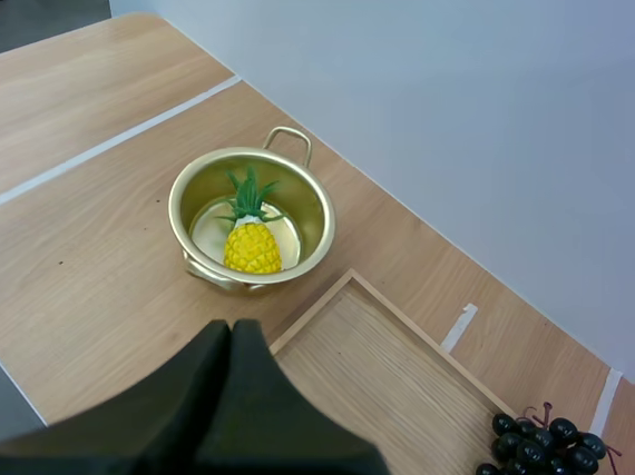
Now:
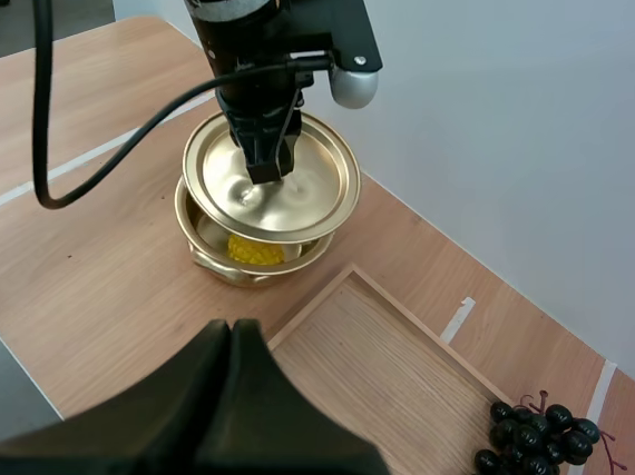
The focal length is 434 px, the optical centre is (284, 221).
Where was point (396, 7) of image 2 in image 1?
[397, 5]
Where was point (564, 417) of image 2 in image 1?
[568, 432]
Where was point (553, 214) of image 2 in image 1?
[558, 220]
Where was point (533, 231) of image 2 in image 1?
[537, 237]
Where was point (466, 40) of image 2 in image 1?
[470, 41]
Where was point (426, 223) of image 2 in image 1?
[427, 226]
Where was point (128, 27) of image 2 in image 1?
[123, 24]
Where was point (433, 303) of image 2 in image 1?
[434, 310]
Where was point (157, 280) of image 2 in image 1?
[151, 288]
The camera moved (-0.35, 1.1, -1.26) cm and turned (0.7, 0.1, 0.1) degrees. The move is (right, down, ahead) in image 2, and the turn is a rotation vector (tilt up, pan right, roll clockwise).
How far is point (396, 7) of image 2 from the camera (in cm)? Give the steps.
Match in image 1: (397, 5)
Lens distortion: small
Corrected for the turn = (397, 5) rotated by (-0.7, -0.1, -0.1) degrees = (395, 11)
Disparity in y = 11 - 7 = 4 px, too small to triangulate
Depth by eye ≈ 44.2 cm
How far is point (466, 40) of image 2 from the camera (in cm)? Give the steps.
Match in image 1: (470, 41)
Lens distortion: small
Corrected for the turn = (470, 41) rotated by (-0.7, -0.1, -0.1) degrees = (468, 47)
Disparity in y = 47 - 40 = 7 px, too small to triangulate
Depth by eye ≈ 41.3 cm
